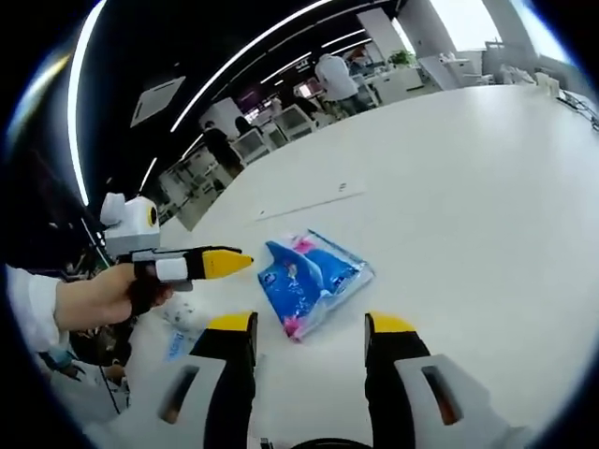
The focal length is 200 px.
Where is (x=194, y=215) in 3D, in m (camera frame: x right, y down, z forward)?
(-2.863, -0.318, 4.387)

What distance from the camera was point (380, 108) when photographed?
0.645m

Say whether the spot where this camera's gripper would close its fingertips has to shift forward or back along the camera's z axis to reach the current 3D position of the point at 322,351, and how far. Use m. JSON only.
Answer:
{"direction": "forward", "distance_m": 0.030}

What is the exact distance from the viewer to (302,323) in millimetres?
165

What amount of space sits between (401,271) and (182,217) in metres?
5.502

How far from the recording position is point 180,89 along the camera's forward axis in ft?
8.231

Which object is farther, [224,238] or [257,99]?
[257,99]

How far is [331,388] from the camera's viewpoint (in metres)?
0.125

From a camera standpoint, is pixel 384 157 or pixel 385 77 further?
pixel 385 77

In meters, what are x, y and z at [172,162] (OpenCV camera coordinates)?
(-3.745, -1.825, 4.317)

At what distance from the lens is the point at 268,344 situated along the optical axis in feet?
0.623

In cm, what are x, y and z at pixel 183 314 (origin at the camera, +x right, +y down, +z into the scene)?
(-21.3, 14.8, 26.7)

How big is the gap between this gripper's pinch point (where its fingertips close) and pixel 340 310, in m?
0.063

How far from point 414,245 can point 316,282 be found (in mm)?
109

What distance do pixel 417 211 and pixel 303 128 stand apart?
2435 mm

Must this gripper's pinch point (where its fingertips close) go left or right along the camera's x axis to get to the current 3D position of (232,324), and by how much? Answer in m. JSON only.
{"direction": "left", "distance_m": 0.050}

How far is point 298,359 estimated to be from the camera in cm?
16.1

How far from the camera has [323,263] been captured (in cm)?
21.5

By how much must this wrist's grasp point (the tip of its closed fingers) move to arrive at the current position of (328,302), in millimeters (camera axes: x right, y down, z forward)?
(7, 12, 43)

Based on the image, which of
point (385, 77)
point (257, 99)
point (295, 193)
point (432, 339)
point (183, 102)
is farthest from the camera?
point (183, 102)

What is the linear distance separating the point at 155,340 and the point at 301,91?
3.467 meters

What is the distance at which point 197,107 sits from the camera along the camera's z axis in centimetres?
396.2

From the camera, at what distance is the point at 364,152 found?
0.413 meters

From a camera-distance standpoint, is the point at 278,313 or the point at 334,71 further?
the point at 334,71

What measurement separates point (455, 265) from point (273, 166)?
68.9 centimetres

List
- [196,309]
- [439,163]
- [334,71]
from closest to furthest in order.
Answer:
[439,163]
[196,309]
[334,71]

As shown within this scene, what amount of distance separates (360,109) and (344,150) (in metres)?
2.224
